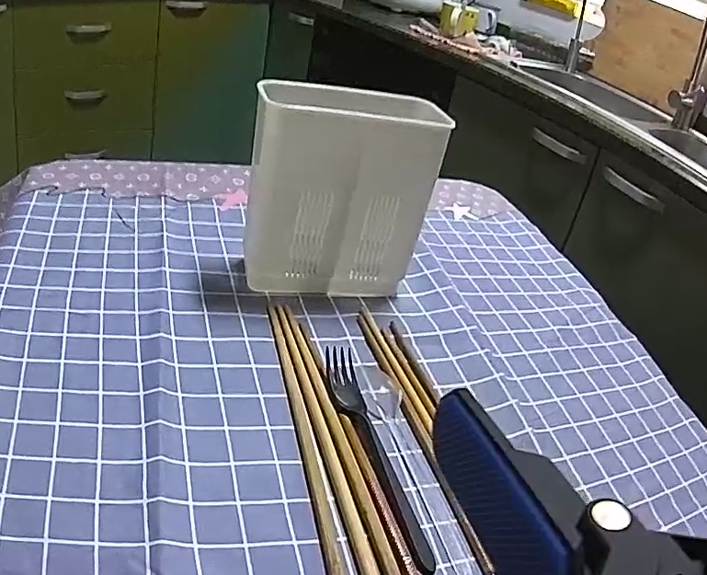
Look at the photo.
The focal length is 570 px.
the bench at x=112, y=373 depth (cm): 34.7
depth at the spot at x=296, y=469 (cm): 32.7
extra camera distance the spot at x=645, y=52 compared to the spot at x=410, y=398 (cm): 90.4
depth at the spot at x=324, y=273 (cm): 46.3
